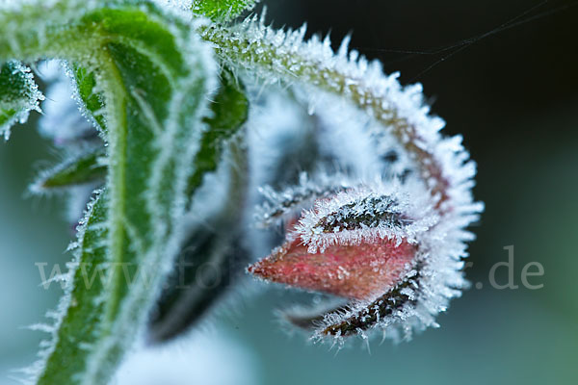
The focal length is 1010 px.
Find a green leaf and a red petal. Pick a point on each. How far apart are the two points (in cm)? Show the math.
Green leaf: at (220, 126), depth ≈ 6.5 cm
Red petal: at (339, 268), depth ≈ 6.3 cm
Gap in the image plane ≈ 1.2 cm
Depth gap = 6.5 - 6.3 = 0.2 cm
Distance = √(gap in the image plane² + depth gap²) = √(1.2² + 0.2²) = 1.2 cm
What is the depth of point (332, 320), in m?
0.060
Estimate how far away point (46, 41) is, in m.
0.053
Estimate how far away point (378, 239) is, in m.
0.062
